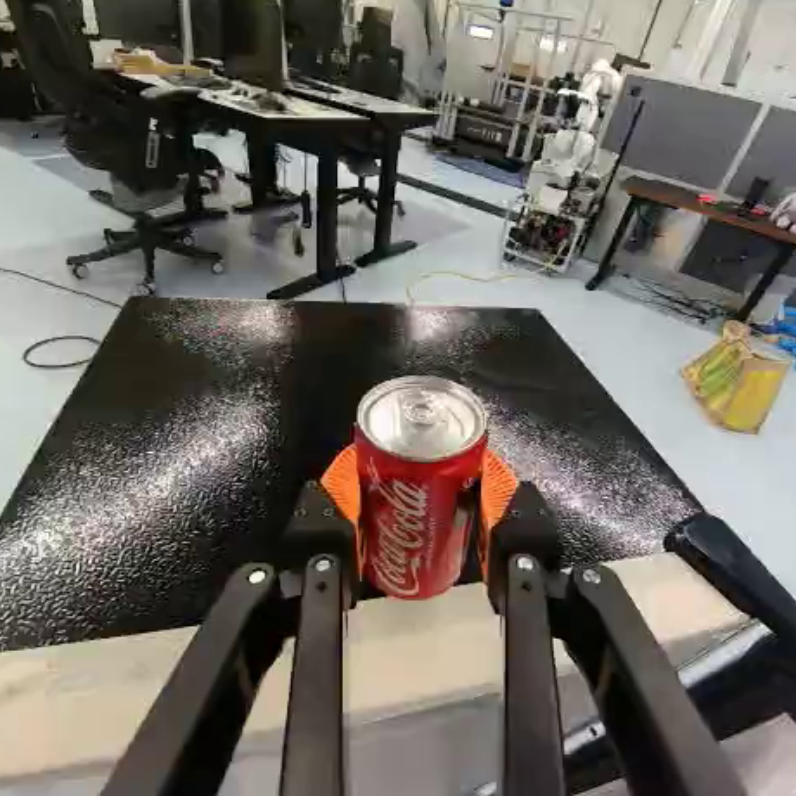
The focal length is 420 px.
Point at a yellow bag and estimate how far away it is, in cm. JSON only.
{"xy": [734, 381], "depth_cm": 179.1}
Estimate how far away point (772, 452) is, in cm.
174.3
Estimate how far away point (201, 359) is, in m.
0.358
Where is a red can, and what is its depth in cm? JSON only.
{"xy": [417, 424], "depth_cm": 12.9}
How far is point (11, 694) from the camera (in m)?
0.170
